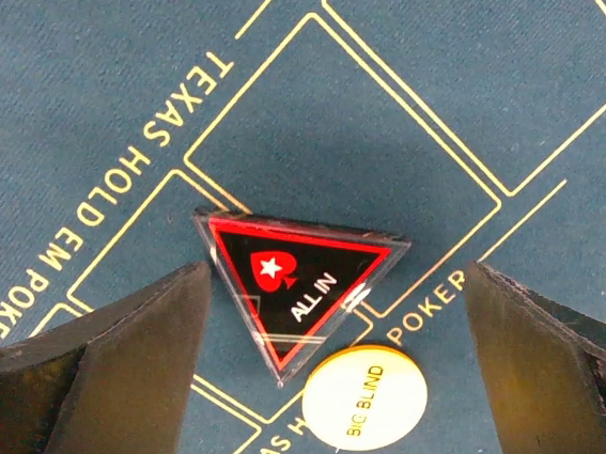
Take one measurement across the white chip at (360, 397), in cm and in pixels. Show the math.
Real span ≈ 4.8 cm
Endpoints: (303, 397), (426, 397)
Apparent span = 426 − 303 = 123 px
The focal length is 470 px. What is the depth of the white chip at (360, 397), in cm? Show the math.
Depth = focal length × real span / apparent span = 470 × 4.8 / 123 = 18.3 cm
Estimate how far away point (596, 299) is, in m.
0.177
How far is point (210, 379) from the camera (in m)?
0.172
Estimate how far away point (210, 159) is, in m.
0.144
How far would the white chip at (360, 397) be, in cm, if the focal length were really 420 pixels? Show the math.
Depth = focal length × real span / apparent span = 420 × 4.8 / 123 = 16.4 cm
